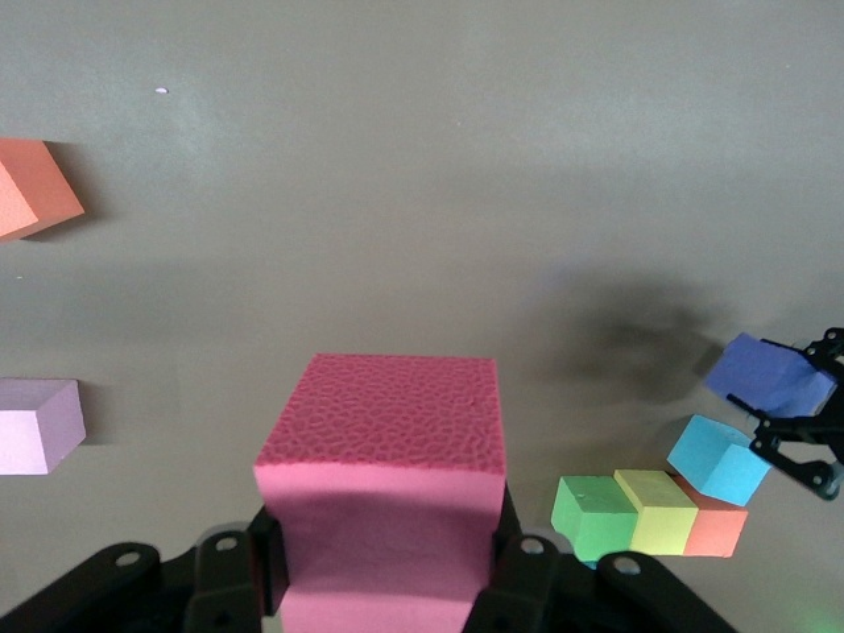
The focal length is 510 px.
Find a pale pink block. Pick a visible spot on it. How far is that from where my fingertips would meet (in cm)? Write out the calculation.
Where the fingertips would meet: pixel (394, 515), depth ≈ 16.4 cm
Pale pink block: pixel (42, 427), depth ≈ 41.0 cm
Ahead = object depth - fingertip depth = 41.0 - 16.4 = 24.6 cm
Right of the fingertips ≈ -30.0 cm
Down from the fingertips ≈ 2.4 cm
Straight-line distance = √(ahead² + right² + down²) = √(24.6² + (-30.0)² + 2.4²) = 38.9 cm
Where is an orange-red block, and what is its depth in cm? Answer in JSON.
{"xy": [36, 197], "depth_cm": 36.3}
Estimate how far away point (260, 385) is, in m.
0.478
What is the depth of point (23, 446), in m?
0.408
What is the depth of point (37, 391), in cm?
43.2
